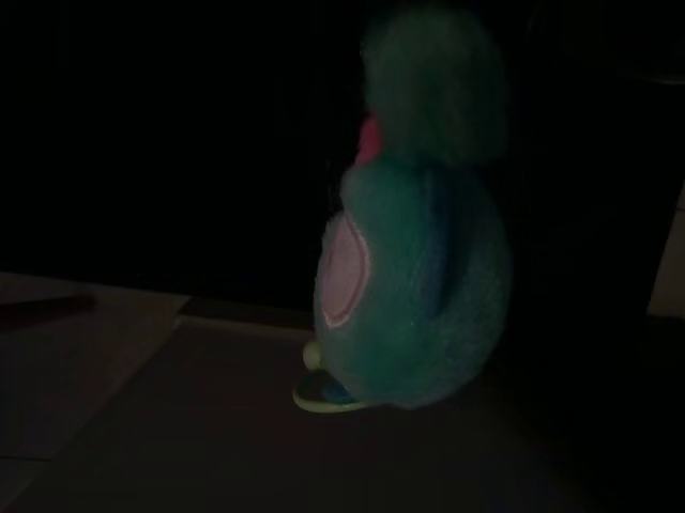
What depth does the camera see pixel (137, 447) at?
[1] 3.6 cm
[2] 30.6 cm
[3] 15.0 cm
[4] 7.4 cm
[2] 30.6 cm
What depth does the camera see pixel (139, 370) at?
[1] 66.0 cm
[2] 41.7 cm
[2] 41.7 cm
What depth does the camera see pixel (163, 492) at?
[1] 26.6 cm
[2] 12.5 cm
[1] 26.6 cm
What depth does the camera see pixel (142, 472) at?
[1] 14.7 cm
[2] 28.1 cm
[2] 28.1 cm
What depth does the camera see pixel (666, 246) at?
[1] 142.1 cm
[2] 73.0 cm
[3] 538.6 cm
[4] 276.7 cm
[2] 73.0 cm
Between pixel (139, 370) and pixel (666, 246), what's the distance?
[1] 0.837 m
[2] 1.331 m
[1] 0.837 m
